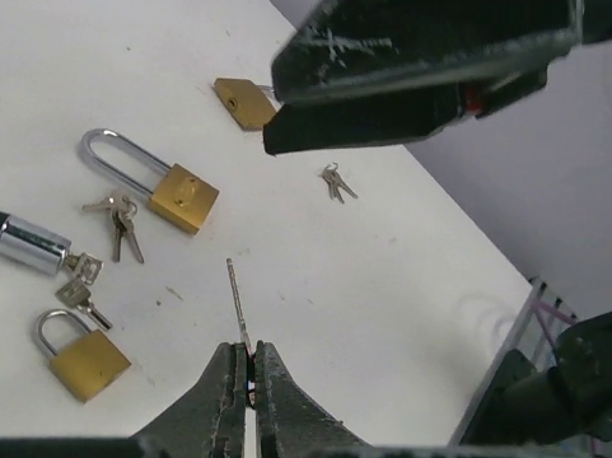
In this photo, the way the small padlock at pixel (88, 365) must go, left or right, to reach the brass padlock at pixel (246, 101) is right.
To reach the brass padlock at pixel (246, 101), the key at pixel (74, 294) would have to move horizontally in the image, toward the right.
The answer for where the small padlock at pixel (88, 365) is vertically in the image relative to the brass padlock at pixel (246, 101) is down.
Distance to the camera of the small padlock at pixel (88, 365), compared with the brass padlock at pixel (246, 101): closer.
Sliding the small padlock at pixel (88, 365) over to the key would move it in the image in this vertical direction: up.
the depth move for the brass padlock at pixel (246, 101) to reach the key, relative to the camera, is closer
